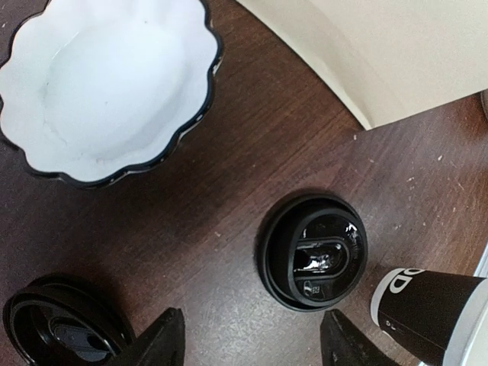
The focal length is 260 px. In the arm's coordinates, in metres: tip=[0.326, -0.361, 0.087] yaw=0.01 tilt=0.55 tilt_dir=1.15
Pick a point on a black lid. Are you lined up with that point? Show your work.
Black lid: pixel (313, 244)
Going straight down, the gripper lands at: (225, 276)
Error right in the picture ≈ 0.055 m
Error up in the picture ≈ 0.022 m
Picture right, in the arm's axes = (cos(yaw), sin(yaw)) = (cos(0.01), sin(0.01)) = (1.000, 0.010)
Picture up, in the arm's axes = (-sin(yaw), cos(yaw)) = (-0.010, 1.000)
Move = error right · picture right + error up · picture up = 0.055 · (1.000, 0.010) + 0.022 · (-0.010, 1.000) = (0.055, 0.023) m
New position = tip + move = (0.326, -0.361) + (0.055, 0.023) = (0.381, -0.338) m
Length of the move = √(0.055² + 0.023²) = 0.060 m
Lined up (within 0.02 m)? 0.060 ≥ 0.02, so no
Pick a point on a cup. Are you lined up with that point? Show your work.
Cup: pixel (432, 312)
Going straight down, the gripper lands at: (225, 276)
Error right in the picture ≈ 0.128 m
Error up in the picture ≈ -0.026 m
Picture right, in the arm's axes = (cos(yaw), sin(yaw)) = (cos(0.01), sin(0.01)) = (1.000, 0.010)
Picture up, in the arm's axes = (-sin(yaw), cos(yaw)) = (-0.010, 1.000)
Move = error right · picture right + error up · picture up = 0.128 · (1.000, 0.010) + (-0.026) · (-0.010, 1.000) = (0.128, -0.025) m
New position = tip + move = (0.326, -0.361) + (0.128, -0.025) = (0.454, -0.386) m
Length of the move = √(0.128² + (-0.025)²) = 0.130 m
Lined up (within 0.02 m)? 0.130 ≥ 0.02, so no
